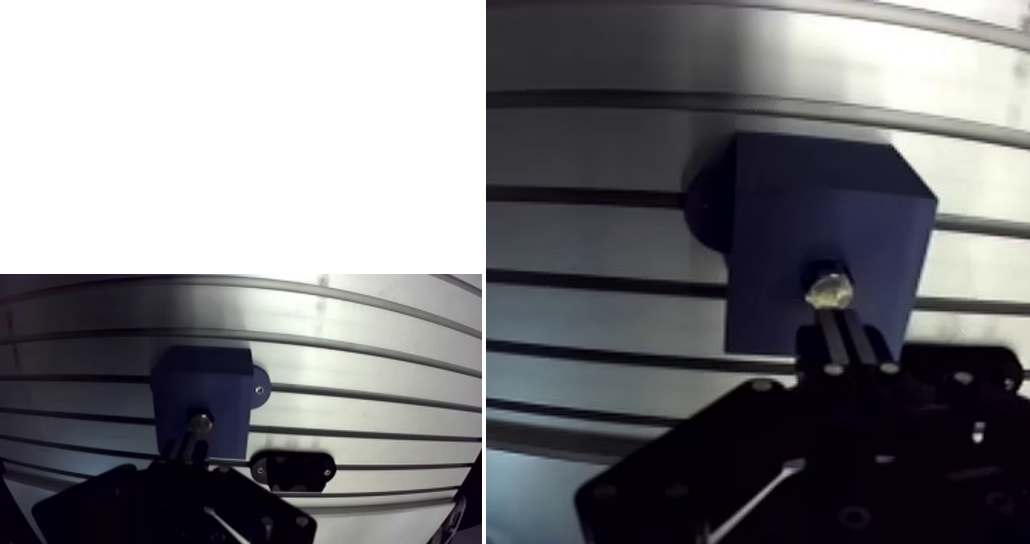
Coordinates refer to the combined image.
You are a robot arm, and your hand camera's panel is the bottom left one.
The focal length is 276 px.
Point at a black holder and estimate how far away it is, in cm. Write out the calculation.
Location: (293, 469)
Opposite edges: (250, 470), (336, 470)
Size in the image = 336 - 250 = 86 px
True size ≈ 10.3 cm
Depth = focal length × true size / size in the image = 276 × 10.3 / 86 = 33.1 cm
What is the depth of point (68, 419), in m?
0.294
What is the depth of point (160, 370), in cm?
19.3
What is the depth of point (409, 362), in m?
0.252
